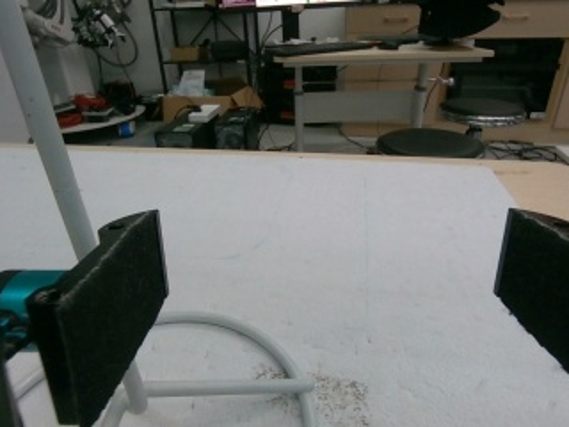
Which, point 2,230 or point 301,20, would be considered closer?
point 2,230

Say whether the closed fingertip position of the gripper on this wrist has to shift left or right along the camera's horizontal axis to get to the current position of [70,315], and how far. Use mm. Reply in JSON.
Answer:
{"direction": "left", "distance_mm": 43}

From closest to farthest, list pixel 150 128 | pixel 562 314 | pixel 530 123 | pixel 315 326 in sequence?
pixel 562 314 → pixel 315 326 → pixel 530 123 → pixel 150 128

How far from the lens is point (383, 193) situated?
0.343 m

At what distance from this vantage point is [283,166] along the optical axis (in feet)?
1.344

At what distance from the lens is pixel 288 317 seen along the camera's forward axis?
209 mm

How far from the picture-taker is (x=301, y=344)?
192mm

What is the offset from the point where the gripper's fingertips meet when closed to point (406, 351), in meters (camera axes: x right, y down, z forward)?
(0.048, 0.060, 0.073)

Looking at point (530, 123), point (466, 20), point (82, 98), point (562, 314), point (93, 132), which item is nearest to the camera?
point (562, 314)

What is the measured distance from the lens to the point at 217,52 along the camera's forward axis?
2.969 meters

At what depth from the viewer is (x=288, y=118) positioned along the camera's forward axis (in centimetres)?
290.8

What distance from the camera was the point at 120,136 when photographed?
2858mm

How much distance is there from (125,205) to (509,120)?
58.77 inches

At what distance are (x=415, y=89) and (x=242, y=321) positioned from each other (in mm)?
1903

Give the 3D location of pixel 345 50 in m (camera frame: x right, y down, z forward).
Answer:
(0.239, -0.631, 1.490)

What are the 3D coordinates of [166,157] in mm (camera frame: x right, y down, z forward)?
(-136, -65, 446)

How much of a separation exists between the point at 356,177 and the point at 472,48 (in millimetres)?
1412

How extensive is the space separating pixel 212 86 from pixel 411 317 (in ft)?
9.367

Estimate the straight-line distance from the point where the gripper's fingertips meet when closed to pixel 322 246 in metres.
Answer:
0.160

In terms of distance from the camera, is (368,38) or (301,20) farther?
(301,20)

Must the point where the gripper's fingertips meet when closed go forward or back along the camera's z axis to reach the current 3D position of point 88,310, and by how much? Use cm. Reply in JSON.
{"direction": "back", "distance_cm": 4.8}

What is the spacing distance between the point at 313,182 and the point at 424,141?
0.945 m

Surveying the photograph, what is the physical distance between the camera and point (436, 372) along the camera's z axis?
0.570 ft

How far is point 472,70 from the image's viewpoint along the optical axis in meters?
2.457

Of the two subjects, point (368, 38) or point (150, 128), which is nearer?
point (368, 38)

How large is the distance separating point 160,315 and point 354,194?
199mm

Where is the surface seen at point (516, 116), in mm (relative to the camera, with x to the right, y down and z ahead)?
(867, -362, 1421)
